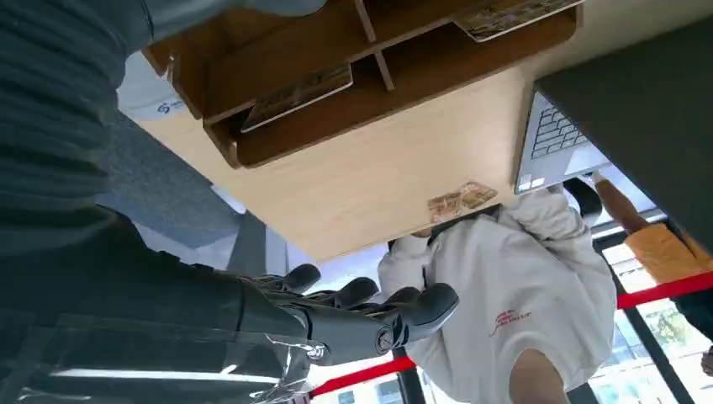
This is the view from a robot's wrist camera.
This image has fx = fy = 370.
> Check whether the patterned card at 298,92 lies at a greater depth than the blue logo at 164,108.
No
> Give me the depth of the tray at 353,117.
The camera is 20.1 cm from the tray at 353,117.
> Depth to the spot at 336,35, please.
Its depth is about 19.6 cm.
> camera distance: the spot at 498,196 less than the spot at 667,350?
Yes
